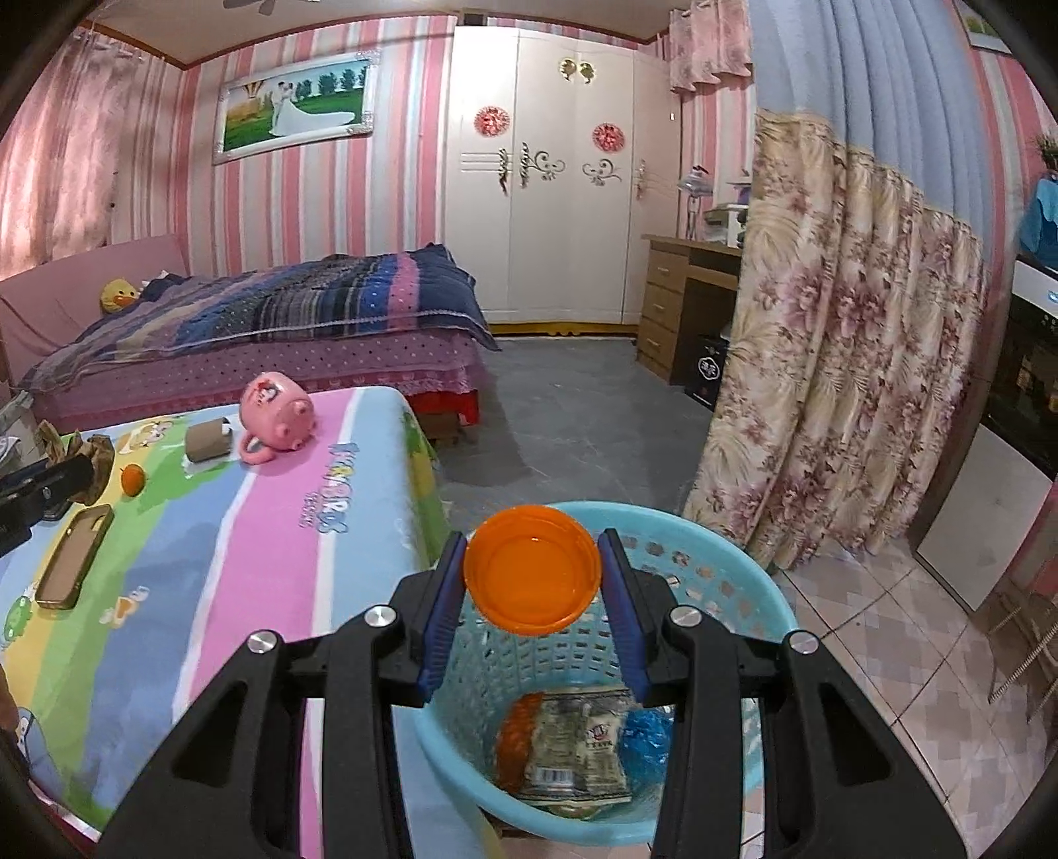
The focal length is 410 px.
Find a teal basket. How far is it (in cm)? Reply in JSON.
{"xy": [494, 666], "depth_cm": 31.7}
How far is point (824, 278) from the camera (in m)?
0.475
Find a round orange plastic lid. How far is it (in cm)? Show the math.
Location: (530, 565)
Endpoints: (473, 599), (591, 539)
Size in the image = √((591 - 473)² + (599 - 539)²) = 132 px
Physical size ≈ 3.9 cm
Distance = focal length · physical size / size in the image = 410 · 3.9 / 132 = 12.1 cm
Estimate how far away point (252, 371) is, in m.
1.008
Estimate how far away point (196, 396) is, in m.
0.980
